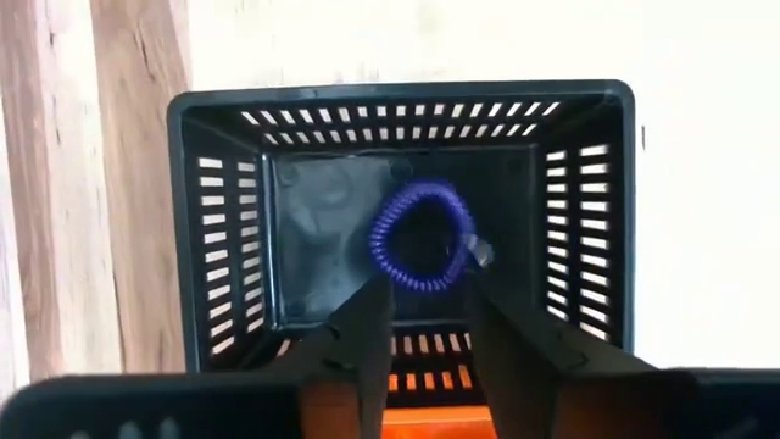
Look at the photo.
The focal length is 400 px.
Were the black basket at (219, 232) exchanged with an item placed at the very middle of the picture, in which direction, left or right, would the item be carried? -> left
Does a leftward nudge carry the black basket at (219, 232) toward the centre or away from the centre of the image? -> away from the centre
